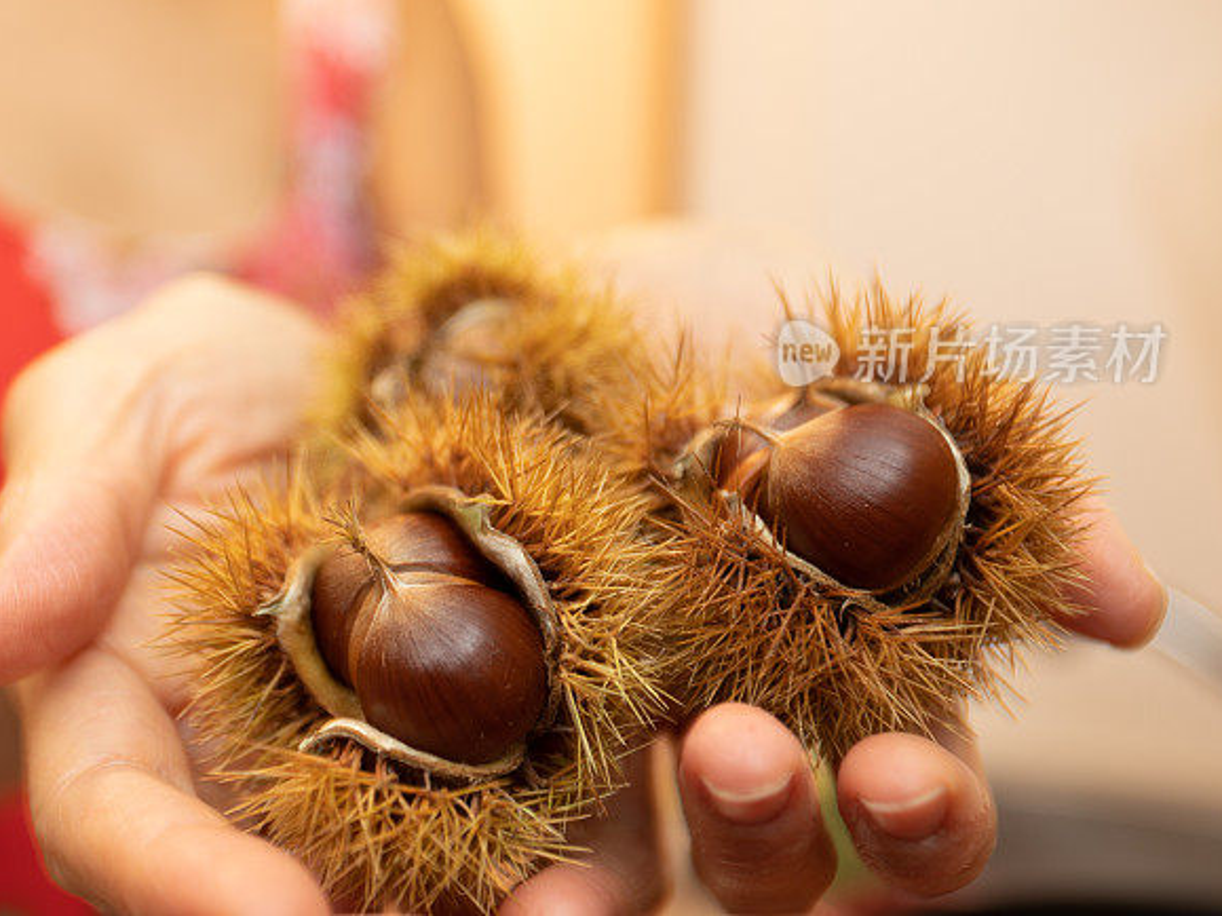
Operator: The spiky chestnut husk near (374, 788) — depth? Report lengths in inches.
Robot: About 8.5 inches from the camera.
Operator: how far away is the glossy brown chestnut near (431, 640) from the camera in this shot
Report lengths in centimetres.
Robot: It's about 21.5 centimetres away.
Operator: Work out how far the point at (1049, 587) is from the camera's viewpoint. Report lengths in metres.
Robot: Approximately 0.224 metres.
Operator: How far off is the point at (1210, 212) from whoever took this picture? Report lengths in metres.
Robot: I'd say 0.229 metres.
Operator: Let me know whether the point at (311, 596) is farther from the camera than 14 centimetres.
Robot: yes
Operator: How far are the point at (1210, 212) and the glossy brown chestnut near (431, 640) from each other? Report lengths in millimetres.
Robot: Around 118 millimetres, point to point.
